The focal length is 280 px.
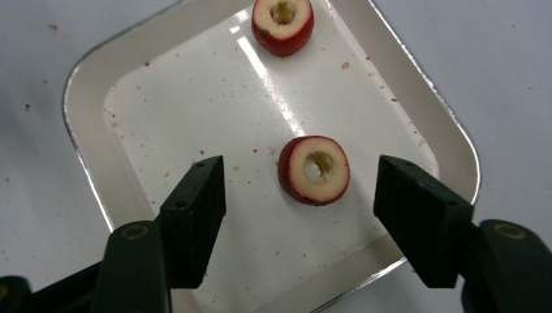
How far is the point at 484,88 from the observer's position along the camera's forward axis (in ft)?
0.457

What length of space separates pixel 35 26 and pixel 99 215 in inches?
4.55

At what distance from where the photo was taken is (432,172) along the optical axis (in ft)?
0.430

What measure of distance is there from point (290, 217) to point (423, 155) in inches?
2.71

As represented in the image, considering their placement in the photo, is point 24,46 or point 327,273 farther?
point 24,46

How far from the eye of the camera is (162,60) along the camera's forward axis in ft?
0.488

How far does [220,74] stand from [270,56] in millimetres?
27

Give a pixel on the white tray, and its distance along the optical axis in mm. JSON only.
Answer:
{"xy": [83, 98], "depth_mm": 138}

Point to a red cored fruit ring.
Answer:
(315, 170)

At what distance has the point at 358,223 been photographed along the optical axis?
0.129 meters

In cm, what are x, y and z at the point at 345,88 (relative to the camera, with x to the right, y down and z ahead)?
(3.5, -3.4, 14.0)

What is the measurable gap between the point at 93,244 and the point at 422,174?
5.81 inches

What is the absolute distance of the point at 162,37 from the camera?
0.470ft

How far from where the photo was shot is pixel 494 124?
136 mm

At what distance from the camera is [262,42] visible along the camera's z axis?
136 mm

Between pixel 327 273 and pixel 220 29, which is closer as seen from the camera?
pixel 327 273

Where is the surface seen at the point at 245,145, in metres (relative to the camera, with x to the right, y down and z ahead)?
(-0.015, -0.005, 0.138)

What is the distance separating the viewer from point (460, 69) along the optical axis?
142 mm
